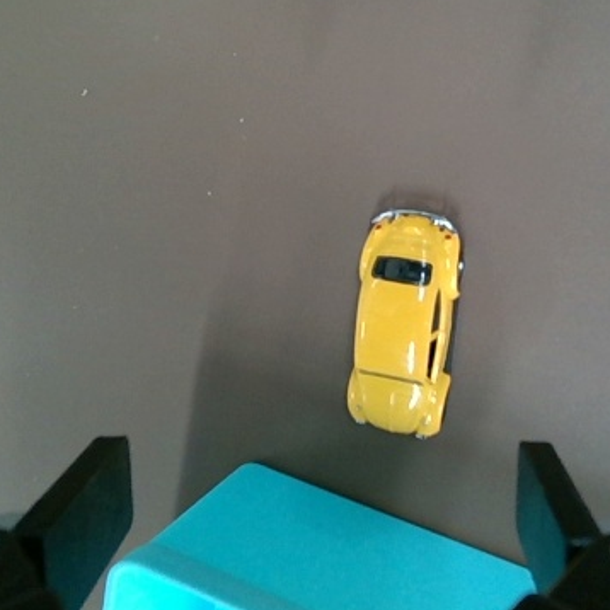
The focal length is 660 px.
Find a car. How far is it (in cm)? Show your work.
Pixel: (406, 322)
Opposite edges: (393, 431), (416, 212)
Size in the image = sqrt((416 - 393)^2 + (431 - 212)^2) = 220 px
Actual size: about 10.3 cm
Depth = focal length * actual size / size in the image = 660 * 10.3 / 220 = 30.9 cm
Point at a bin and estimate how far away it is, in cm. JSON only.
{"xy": [319, 554], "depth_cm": 29.5}
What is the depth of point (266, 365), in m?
0.350
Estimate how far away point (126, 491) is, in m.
0.151
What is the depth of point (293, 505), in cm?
32.9
